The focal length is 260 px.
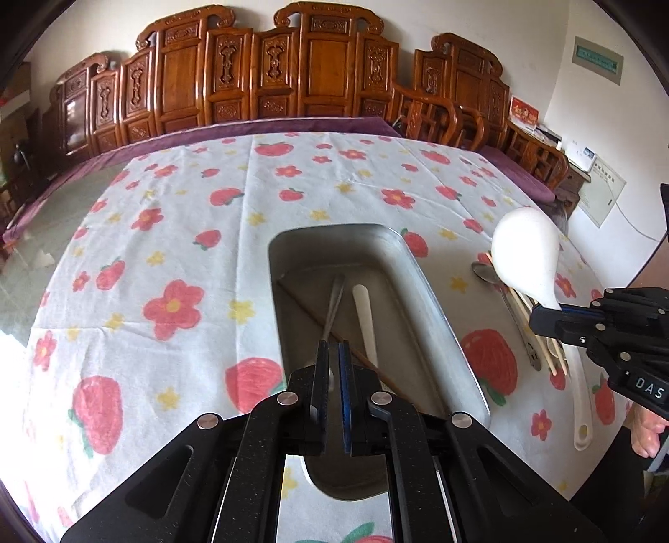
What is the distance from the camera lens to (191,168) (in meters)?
0.399

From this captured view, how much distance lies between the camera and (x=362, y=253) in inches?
10.24

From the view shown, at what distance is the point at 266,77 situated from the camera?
85.8 centimetres

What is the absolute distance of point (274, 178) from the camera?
1.259ft

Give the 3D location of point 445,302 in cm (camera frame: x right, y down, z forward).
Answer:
(12.0, 1.9, 25.8)

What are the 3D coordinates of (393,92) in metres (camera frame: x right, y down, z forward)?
(0.289, -0.934, 0.975)

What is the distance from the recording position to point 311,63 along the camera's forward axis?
0.854m

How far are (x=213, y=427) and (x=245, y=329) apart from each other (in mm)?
159

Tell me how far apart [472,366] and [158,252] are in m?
0.370

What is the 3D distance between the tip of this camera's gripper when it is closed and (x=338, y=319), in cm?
10.0

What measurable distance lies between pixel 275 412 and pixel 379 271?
0.218 meters

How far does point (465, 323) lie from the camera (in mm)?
243

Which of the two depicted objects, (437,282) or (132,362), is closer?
(132,362)

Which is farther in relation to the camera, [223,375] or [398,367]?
[398,367]

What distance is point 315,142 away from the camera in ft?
1.651

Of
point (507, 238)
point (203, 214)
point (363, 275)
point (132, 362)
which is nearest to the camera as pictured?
point (507, 238)

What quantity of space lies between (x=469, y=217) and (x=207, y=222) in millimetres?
401

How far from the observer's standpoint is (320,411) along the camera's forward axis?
0.076 metres

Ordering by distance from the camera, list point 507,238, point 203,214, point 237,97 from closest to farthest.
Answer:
point 507,238
point 203,214
point 237,97

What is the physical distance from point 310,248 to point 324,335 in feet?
0.270

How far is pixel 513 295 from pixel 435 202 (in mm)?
201

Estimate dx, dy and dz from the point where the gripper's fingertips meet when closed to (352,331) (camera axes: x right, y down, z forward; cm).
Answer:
(1.6, 0.7, 9.4)

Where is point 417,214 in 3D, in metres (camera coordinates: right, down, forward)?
(0.122, -0.103, 0.356)

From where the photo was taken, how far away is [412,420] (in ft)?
0.219

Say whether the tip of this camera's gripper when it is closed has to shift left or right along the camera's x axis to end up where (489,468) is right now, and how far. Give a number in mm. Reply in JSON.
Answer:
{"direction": "right", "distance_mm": 44}

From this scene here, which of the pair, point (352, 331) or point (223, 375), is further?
point (352, 331)

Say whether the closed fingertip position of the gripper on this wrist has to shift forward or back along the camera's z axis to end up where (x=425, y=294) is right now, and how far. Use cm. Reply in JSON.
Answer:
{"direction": "forward", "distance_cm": 6.9}
